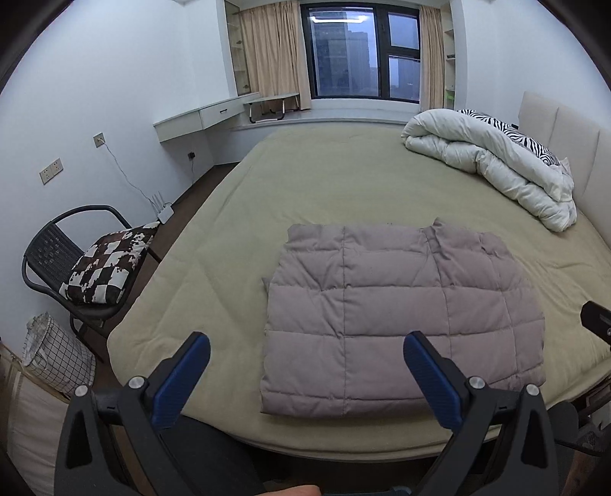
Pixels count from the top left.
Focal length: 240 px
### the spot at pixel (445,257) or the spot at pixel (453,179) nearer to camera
The spot at pixel (445,257).

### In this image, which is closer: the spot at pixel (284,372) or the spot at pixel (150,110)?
The spot at pixel (284,372).

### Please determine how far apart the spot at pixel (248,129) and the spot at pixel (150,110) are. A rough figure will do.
43 inches.

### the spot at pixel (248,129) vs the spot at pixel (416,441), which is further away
The spot at pixel (248,129).

